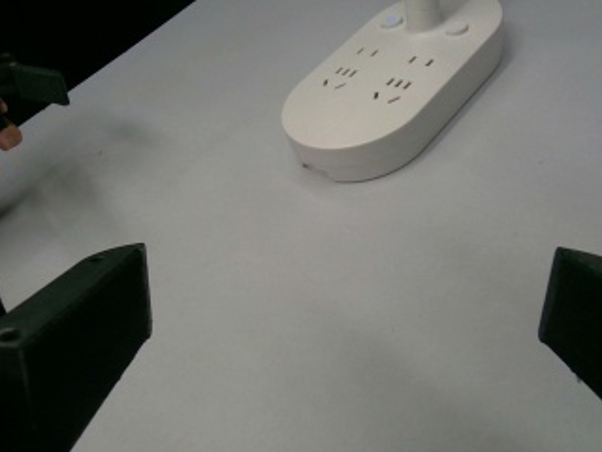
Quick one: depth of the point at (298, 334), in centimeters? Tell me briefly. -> It's roughly 20.7 centimetres from the lens.
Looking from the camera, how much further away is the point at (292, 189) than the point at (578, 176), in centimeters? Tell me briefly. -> 6.7 centimetres farther.
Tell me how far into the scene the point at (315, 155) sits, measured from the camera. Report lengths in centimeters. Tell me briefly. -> Roughly 24.9 centimetres from the viewpoint.
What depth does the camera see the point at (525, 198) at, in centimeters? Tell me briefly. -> 20.9 centimetres from the camera.
